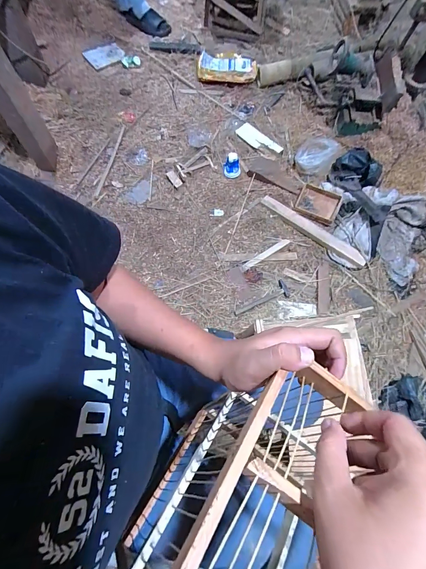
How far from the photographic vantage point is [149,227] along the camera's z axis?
1.08 metres

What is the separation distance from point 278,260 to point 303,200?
26.9cm

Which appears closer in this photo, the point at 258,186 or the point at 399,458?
the point at 399,458

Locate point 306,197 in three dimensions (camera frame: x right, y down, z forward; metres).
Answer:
(0.373, -0.344, 1.119)

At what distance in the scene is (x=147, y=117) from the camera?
1261mm

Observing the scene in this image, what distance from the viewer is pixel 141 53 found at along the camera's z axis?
135.0cm

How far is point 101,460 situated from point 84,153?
1.22m

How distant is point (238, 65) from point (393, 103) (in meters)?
0.75

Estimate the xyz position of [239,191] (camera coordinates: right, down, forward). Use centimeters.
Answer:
(10.9, -38.0, 115.6)

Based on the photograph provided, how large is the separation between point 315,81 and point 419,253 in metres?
0.91

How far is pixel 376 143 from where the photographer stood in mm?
1172

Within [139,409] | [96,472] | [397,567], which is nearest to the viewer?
[397,567]

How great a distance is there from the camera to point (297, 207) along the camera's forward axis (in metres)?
1.11

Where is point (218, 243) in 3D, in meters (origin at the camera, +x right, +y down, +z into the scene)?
(0.023, -0.157, 1.093)

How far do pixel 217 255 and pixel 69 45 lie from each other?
123.7 cm

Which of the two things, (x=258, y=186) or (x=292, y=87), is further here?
(x=292, y=87)

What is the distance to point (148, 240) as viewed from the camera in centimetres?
106.1

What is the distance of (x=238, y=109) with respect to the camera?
4.408 ft

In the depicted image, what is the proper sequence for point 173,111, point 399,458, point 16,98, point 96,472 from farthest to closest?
1. point 173,111
2. point 16,98
3. point 96,472
4. point 399,458

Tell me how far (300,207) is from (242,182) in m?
0.26

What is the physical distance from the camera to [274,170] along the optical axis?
117.5 centimetres

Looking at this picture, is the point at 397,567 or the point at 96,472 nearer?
the point at 397,567

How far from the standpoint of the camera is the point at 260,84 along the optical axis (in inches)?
52.71
